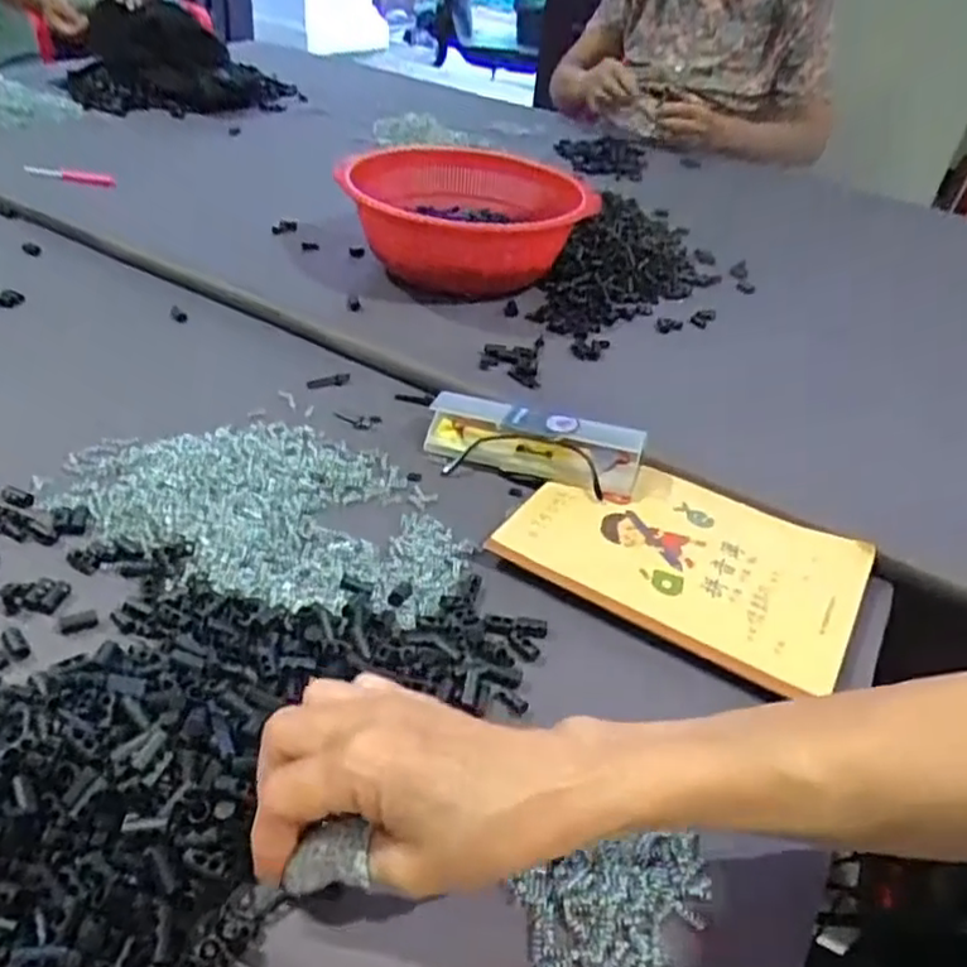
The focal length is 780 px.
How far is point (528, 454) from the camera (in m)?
0.53
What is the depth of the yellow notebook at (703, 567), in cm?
49.1
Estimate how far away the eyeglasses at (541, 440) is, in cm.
54.2
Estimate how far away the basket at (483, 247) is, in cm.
76.6
